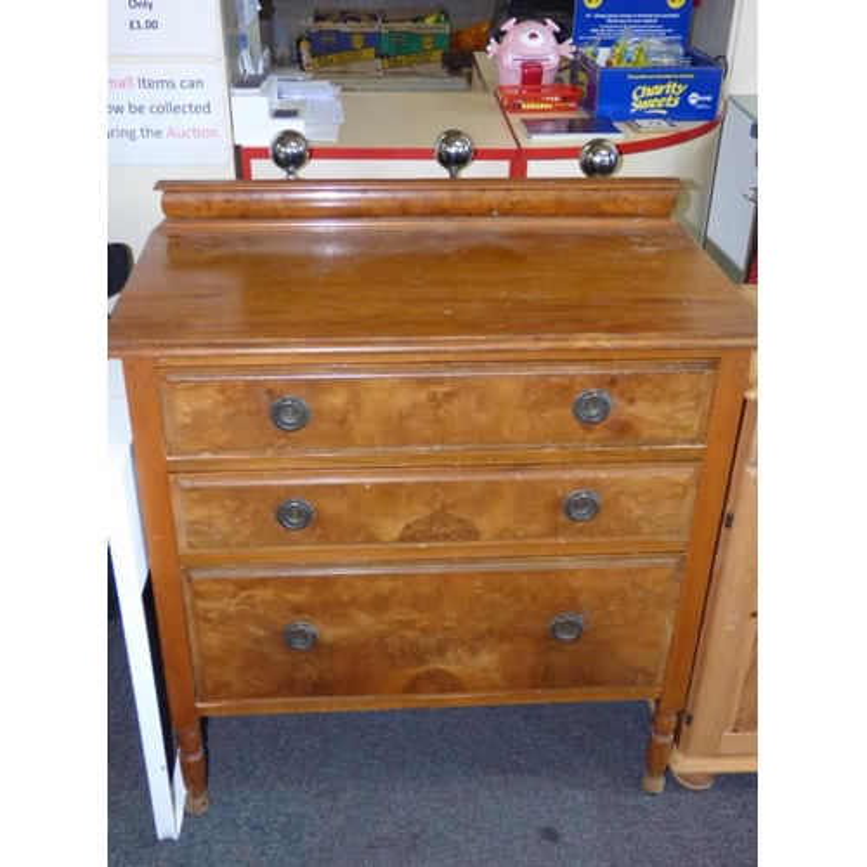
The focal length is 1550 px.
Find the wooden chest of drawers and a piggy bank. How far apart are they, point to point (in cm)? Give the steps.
Wooden chest of drawers: at (427, 444), depth ≈ 219.1 cm
Piggy bank: at (529, 52), depth ≈ 369.1 cm
Difference in the image plane ≈ 95.3 cm
Depth difference = 369.1 − 219.1 = 150.0 cm
Total distance = √(difference in the image plane² + depth difference²) = √(95.3² + 150.0²) = 177.7 cm
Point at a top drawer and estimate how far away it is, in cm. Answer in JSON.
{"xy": [430, 410], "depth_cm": 216.3}
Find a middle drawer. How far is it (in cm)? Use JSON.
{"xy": [432, 508], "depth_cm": 224.8}
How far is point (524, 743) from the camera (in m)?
2.718
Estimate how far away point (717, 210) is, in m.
3.644
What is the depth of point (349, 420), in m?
2.162
